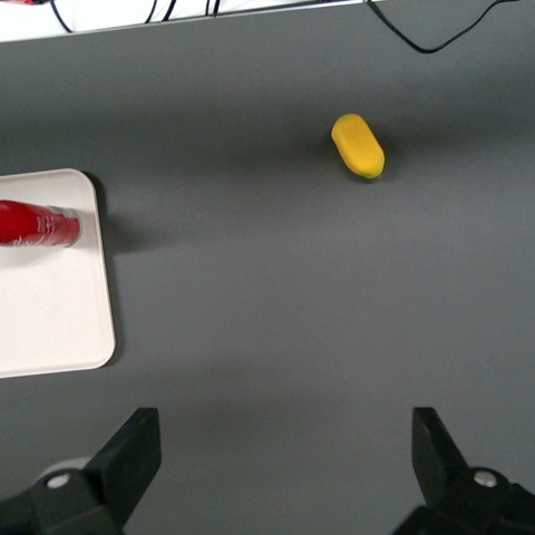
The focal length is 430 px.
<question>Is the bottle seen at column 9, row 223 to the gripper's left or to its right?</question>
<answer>I'd say left.</answer>
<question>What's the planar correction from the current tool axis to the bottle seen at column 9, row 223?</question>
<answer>It's 30.5 cm to the left and 6.2 cm up in the gripper's frame.</answer>
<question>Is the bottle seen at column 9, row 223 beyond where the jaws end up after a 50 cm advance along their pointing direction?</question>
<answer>no</answer>
